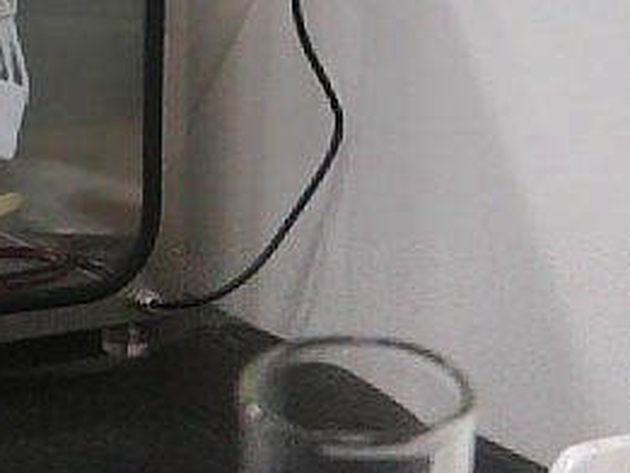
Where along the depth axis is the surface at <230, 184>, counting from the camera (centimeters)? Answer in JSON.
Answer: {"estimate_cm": 114.0}
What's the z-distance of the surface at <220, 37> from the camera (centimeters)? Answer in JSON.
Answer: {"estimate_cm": 114.0}
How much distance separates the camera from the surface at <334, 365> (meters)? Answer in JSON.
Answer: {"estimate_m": 0.101}
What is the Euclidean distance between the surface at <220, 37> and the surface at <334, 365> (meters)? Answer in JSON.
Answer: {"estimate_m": 1.061}
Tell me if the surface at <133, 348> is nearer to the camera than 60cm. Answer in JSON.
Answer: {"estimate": false}
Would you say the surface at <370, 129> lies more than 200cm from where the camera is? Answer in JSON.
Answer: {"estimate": false}
